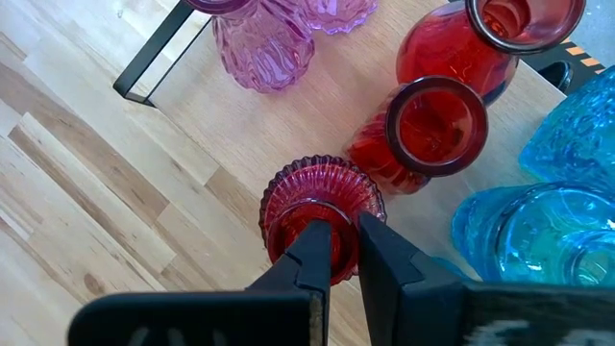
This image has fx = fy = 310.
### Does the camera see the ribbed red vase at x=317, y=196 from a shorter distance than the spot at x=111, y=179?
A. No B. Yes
B. Yes

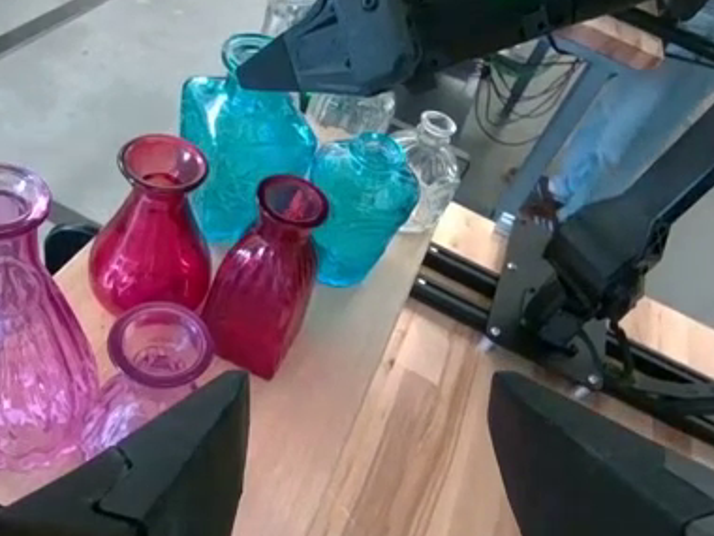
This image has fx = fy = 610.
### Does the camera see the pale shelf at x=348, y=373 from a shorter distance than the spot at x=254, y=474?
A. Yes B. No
B. No

